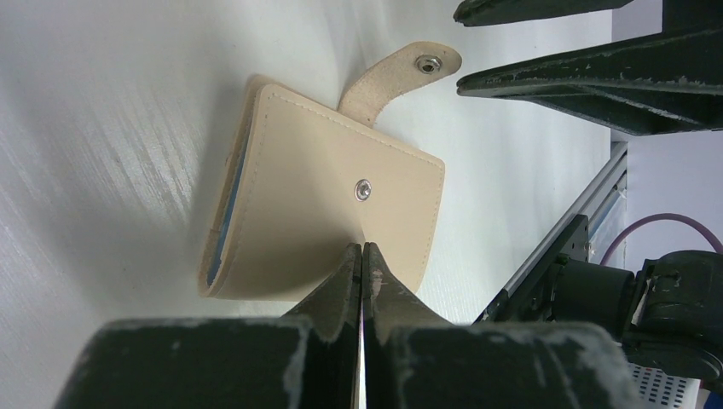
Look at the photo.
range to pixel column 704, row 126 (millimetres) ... 123
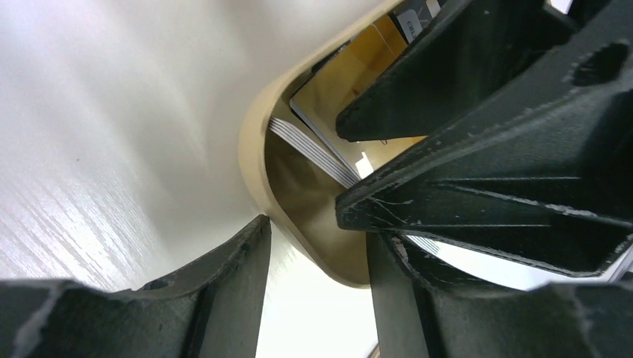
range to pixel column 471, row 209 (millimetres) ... 98
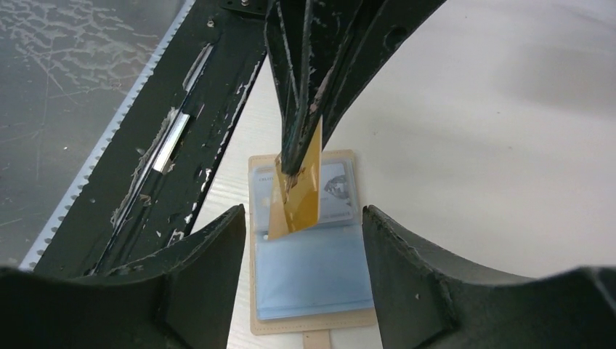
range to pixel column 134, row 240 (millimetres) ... 281
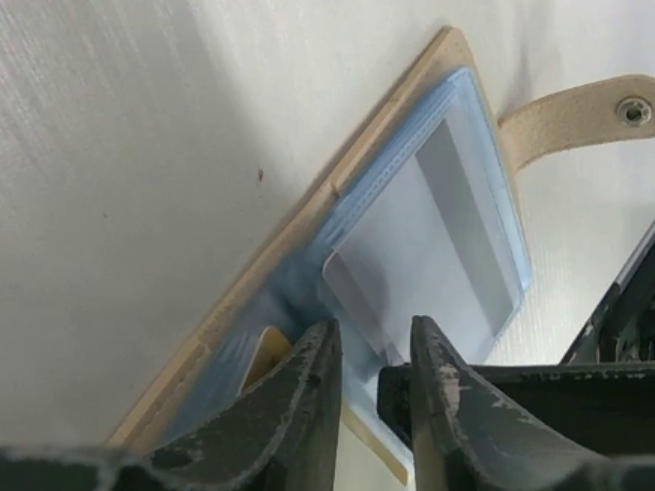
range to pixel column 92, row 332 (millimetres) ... 112
